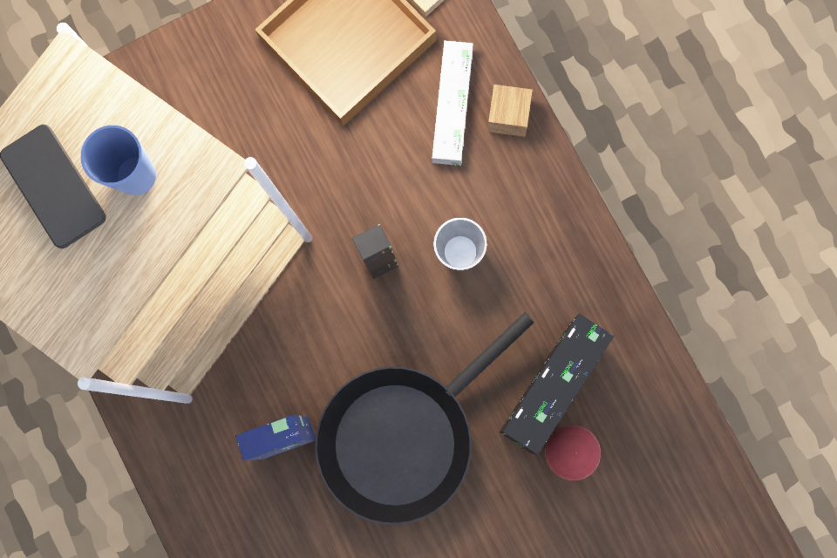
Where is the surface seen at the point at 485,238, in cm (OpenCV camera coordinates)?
(10.2, -6.2, 181.0)

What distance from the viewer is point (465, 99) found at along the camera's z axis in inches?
74.41

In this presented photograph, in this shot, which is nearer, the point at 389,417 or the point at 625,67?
the point at 389,417

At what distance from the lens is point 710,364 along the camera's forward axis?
2.608m

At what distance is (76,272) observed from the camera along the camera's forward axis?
137.9 cm

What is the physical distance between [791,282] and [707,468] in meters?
0.924

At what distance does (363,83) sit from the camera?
193.3cm

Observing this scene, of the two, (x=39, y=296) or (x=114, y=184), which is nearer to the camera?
(x=114, y=184)

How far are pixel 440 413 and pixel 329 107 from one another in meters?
0.518

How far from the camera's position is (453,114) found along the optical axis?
188.7 cm

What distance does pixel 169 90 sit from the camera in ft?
6.387

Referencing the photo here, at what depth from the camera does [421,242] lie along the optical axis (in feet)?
6.224

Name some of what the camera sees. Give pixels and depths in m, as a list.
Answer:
- cup (118, 160): 1.378 m
- box (452, 103): 1.890 m

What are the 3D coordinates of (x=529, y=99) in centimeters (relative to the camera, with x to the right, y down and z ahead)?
(17.5, -28.1, 186.0)

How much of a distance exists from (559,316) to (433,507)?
359 mm

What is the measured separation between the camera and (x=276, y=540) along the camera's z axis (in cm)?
184.3

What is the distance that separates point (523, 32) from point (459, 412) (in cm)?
120.2

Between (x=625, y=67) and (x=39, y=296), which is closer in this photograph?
(x=39, y=296)
